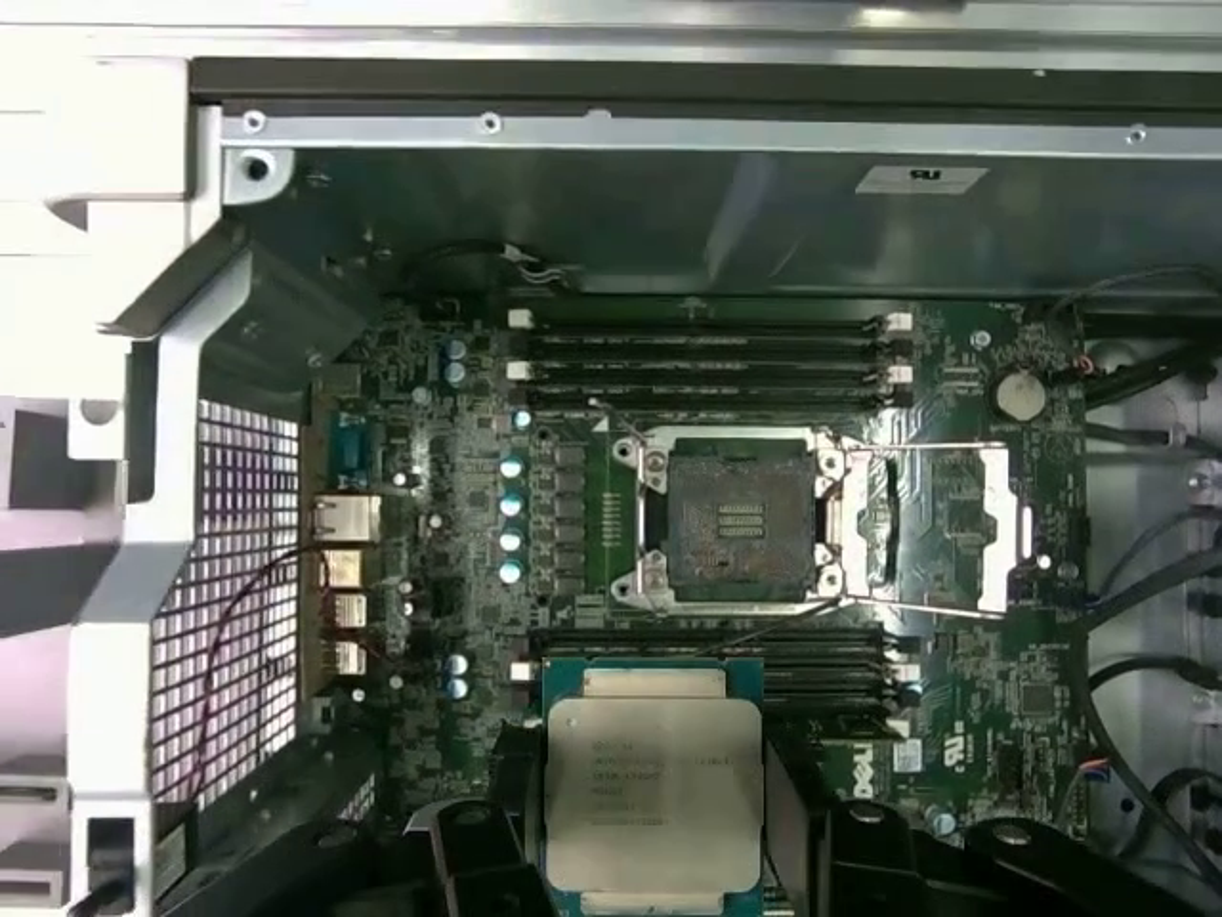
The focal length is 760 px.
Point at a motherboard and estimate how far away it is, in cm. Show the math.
Pixel: (608, 476)
Edges: (362, 558), (1083, 574)
Size in the image = √((1083 - 362)² + (574 - 558)²) = 721 px
True size ≈ 28.9 cm
Depth = focal length × true size / size in the image = 760 × 28.9 / 721 = 30.5 cm
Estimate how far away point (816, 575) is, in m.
0.302
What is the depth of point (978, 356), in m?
0.311
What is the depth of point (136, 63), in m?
0.157
